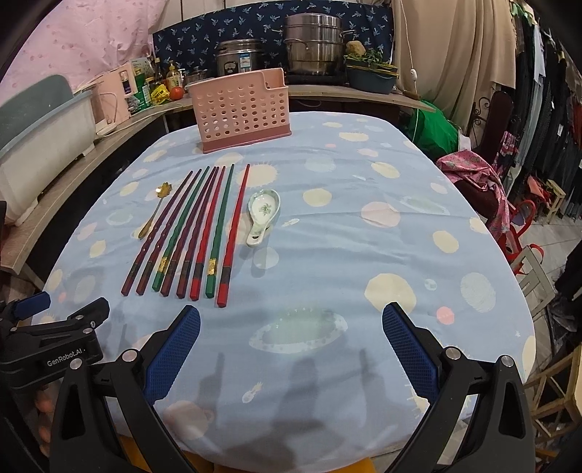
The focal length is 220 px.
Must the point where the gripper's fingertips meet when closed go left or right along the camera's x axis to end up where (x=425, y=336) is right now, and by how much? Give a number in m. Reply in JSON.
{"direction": "right", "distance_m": 0.054}

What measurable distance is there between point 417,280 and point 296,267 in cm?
11.6

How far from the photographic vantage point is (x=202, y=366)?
0.474 feet

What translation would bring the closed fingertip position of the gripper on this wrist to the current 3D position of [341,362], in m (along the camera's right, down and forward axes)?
(0.034, 0.049, 0.016)

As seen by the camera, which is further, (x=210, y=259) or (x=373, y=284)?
(x=210, y=259)

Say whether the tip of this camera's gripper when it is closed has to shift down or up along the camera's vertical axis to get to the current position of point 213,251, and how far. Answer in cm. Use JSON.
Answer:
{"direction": "up", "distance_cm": 3.0}

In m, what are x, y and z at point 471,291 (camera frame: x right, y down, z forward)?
(0.180, 0.047, 0.171)

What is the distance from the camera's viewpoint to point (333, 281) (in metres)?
0.19

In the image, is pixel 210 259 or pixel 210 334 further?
pixel 210 259

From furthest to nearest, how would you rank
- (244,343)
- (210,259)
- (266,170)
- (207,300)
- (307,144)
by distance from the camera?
(307,144) > (266,170) > (210,259) > (207,300) > (244,343)

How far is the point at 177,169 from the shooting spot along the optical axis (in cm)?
36.0

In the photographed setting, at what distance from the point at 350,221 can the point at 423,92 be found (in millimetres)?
1377

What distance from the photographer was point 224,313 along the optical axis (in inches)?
6.95

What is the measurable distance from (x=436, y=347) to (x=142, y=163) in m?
0.58

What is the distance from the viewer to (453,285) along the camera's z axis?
179mm

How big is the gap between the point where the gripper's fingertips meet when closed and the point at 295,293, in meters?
0.06

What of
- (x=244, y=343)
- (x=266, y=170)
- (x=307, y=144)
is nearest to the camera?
(x=244, y=343)

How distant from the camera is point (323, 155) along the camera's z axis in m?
0.35

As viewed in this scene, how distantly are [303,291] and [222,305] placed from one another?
71 millimetres

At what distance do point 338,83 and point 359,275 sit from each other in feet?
3.23

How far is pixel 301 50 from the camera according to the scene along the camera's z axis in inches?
27.57

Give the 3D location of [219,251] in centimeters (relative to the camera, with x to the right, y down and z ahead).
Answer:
(-7.4, 0.7, 22.3)

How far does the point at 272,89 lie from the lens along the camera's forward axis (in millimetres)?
346

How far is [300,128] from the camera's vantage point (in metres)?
0.45

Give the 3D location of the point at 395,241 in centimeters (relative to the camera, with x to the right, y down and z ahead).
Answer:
(10.9, -0.3, 22.0)

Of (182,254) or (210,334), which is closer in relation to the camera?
(210,334)

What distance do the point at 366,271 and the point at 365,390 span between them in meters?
0.10
